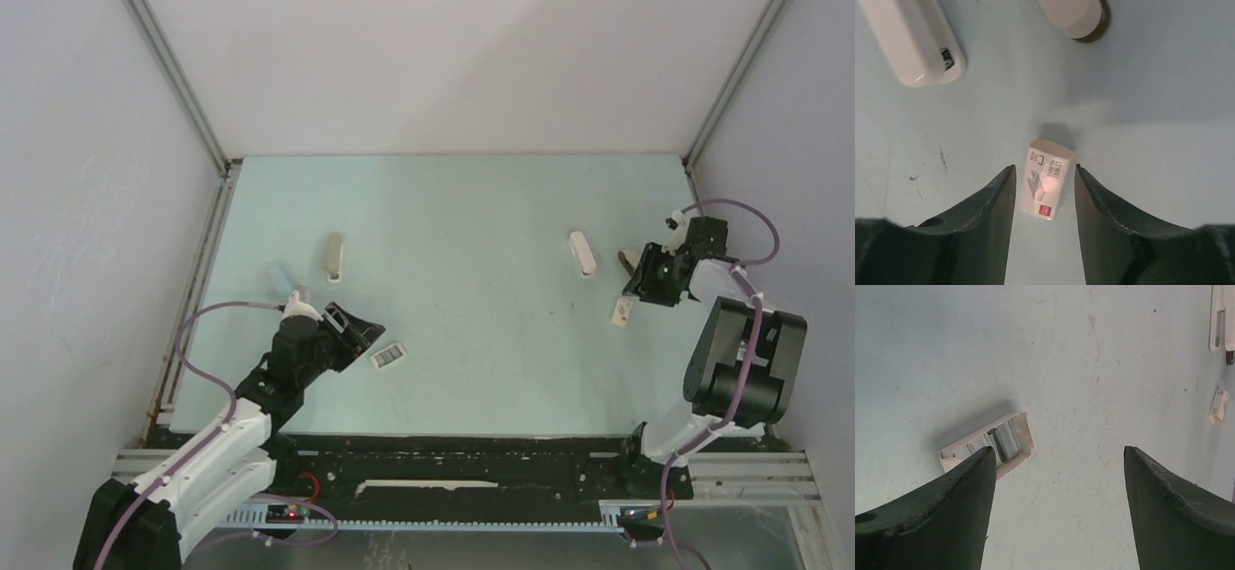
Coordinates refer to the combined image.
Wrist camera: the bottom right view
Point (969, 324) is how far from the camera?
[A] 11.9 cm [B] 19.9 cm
B
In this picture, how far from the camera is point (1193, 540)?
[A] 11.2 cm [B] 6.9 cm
B
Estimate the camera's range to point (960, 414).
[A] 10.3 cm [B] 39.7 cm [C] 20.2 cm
C
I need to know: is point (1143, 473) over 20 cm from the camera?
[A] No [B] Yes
A
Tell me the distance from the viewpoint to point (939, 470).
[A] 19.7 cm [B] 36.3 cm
A
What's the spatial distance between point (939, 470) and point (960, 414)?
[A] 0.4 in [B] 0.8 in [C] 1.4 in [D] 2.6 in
C
